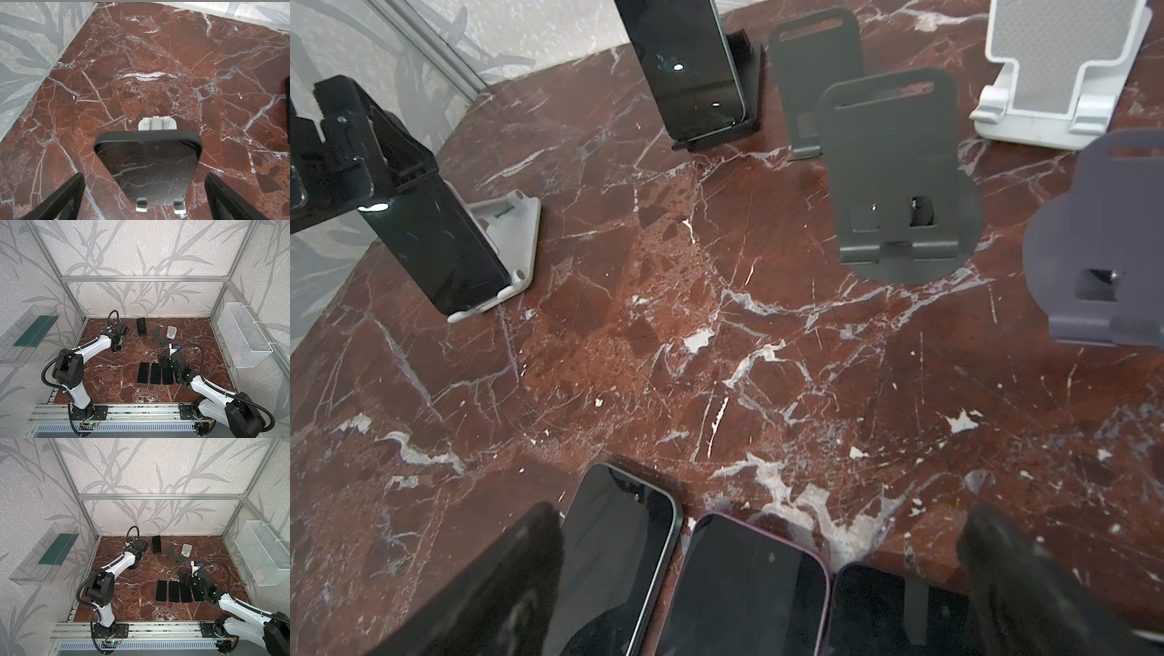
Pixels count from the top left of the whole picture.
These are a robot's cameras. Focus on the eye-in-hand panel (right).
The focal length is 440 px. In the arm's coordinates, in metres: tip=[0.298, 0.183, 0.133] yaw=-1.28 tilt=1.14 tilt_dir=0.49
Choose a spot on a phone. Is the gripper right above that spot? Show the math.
Phone: at (441, 251)
Where the gripper would land: (864, 565)
Gap right in the picture: about -0.295 m
Gap up in the picture: about 0.209 m
Picture right, in the arm's axes = (cos(yaw), sin(yaw)) = (cos(-1.28), sin(-1.28)) = (0.287, -0.958)
Picture up, in the arm's axes = (-sin(yaw), cos(yaw)) = (0.958, 0.287)
Move = gap right * picture right + gap up * picture up = -0.295 * (0.287, -0.958) + 0.209 * (0.958, 0.287) = (0.116, 0.343) m
Target = tip + move = (0.298, 0.183) + (0.116, 0.343) = (0.414, 0.526) m
Length of the move = sqrt(0.116^2 + 0.343^2) = 0.362 m
Lined up (within 0.02 m)? 0.362 >= 0.02, so no
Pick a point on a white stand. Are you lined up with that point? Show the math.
White stand: at (519, 229)
Where the gripper would land: (864, 565)
Gap right in the picture: about -0.287 m
Gap up in the picture: about 0.269 m
Picture right, in the arm's axes = (cos(yaw), sin(yaw)) = (cos(-1.28), sin(-1.28)) = (0.287, -0.958)
Picture up, in the arm's axes = (-sin(yaw), cos(yaw)) = (0.958, 0.287)
Move = gap right * picture right + gap up * picture up = -0.287 * (0.287, -0.958) + 0.269 * (0.958, 0.287) = (0.175, 0.352) m
Target = tip + move = (0.298, 0.183) + (0.175, 0.352) = (0.473, 0.535) m
Length of the move = sqrt(0.175^2 + 0.352^2) = 0.393 m
Lined up (within 0.02 m)? 0.393 >= 0.02, so no
